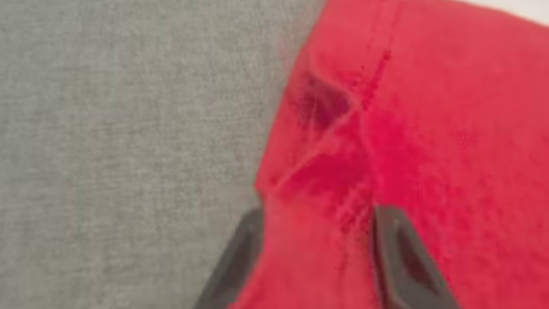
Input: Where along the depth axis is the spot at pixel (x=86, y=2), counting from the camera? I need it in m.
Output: Depth: 0.14 metres.
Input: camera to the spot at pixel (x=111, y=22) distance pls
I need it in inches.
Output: 5 inches, roughly.
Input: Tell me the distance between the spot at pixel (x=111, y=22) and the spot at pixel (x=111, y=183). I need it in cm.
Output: 5 centimetres or so.
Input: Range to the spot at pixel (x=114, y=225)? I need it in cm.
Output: Roughly 10 centimetres from the viewpoint.
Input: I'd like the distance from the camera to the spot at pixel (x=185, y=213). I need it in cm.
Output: About 10 centimetres.
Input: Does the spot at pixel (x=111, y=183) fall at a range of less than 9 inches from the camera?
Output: Yep.
